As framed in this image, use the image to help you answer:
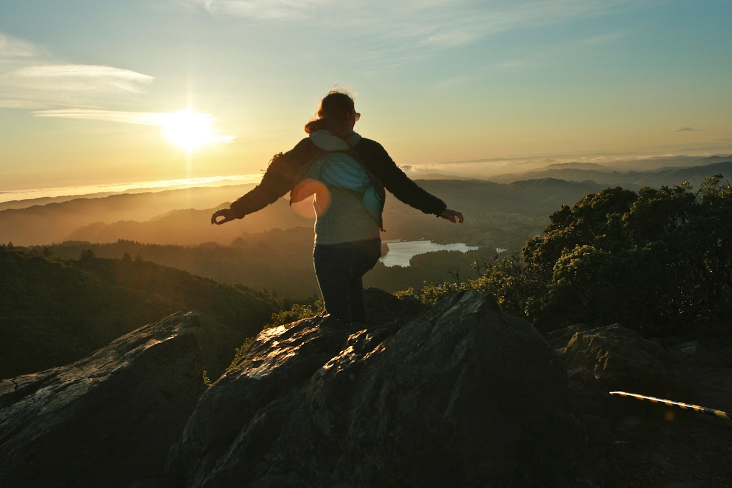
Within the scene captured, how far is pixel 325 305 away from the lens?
197 inches

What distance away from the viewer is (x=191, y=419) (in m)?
4.29

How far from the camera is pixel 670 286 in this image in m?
10.4

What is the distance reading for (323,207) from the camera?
4.35 metres

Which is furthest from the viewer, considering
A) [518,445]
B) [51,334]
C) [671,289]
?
[51,334]

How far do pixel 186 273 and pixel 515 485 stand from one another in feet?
255

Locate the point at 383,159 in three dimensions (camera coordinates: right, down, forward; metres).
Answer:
(0.17, -0.83, 4.38)

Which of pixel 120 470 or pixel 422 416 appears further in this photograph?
pixel 120 470

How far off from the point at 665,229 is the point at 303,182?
11936mm

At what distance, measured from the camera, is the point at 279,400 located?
13.0 feet

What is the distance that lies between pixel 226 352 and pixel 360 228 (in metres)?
49.4

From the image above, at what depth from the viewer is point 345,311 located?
5.00m

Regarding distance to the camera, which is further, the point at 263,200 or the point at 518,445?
the point at 263,200

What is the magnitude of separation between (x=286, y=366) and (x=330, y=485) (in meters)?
1.32

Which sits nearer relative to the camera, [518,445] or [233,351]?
[518,445]

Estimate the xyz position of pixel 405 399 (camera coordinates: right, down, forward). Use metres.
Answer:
(0.29, 1.12, 3.23)

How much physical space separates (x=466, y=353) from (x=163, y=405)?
4.01 meters

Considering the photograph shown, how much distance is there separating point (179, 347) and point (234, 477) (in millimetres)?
2820

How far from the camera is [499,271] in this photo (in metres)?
17.0

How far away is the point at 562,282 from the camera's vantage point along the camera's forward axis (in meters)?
11.4

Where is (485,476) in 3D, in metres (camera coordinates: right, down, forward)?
(0.79, 1.55, 2.97)

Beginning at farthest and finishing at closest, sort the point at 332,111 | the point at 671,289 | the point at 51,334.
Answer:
the point at 51,334, the point at 671,289, the point at 332,111

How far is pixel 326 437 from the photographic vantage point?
3463 millimetres
